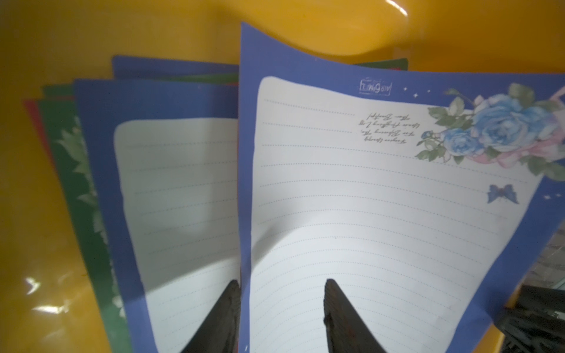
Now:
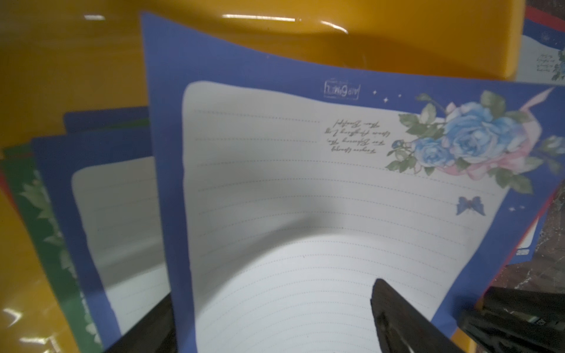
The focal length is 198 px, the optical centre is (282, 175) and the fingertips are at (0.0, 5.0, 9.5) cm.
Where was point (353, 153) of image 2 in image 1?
[384, 142]
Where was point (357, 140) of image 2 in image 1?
[388, 131]
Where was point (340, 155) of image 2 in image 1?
[372, 144]
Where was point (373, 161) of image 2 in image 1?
[404, 151]
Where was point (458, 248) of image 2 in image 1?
[490, 237]
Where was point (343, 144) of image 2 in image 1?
[375, 135]
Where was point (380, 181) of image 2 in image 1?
[410, 169]
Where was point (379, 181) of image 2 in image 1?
[408, 169]
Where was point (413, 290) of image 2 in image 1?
[444, 280]
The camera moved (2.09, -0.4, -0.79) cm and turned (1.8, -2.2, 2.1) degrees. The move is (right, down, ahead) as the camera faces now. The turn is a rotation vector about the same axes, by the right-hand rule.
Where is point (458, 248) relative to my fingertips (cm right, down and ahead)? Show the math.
Same point in image 1: (490, 237)
Lens distortion: small
With the camera's turn undone = (490, 237) rotated by (-1.8, 2.2, -2.1) degrees = (511, 238)
Disparity in x = 511 - 458 = 53 px
Pixels from centre = 511 - 282 = 229 px
Depth = (focal length * move right - pixels from centre * move ahead) / disparity = (198 * 2.09 - 229 * (-0.79)) / 53 = (413.82 - (-180.91)) / 53 = 594.73 / 53 = 11.2 cm
Right of the camera ≈ 10.0 cm
Down from the camera ≈ 3.9 cm
From the fingertips = (right, down, depth) - fingertips = (10.0, 3.9, 11.2) - (0.0, 5.0, 9.5) = (10.0, -1.1, 1.7) cm
Between the fingers? no
